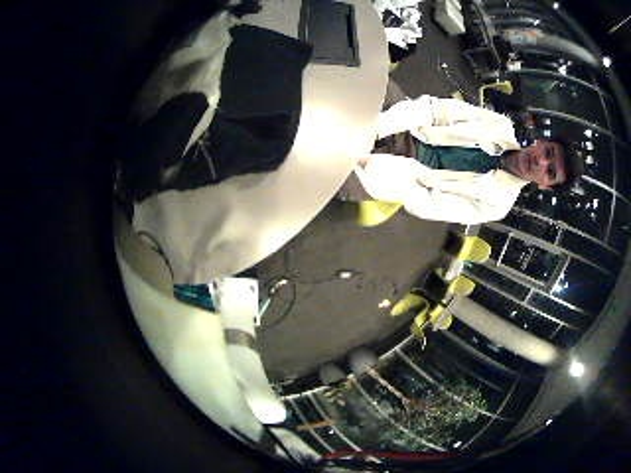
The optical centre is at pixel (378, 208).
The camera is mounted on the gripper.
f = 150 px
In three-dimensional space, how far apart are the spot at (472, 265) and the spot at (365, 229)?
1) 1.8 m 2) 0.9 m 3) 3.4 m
3) 3.4 m
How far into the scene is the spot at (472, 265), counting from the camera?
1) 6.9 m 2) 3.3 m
2) 3.3 m
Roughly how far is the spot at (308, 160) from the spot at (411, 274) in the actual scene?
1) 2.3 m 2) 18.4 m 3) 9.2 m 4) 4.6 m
1) 2.3 m
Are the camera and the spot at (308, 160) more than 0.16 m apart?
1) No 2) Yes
2) Yes
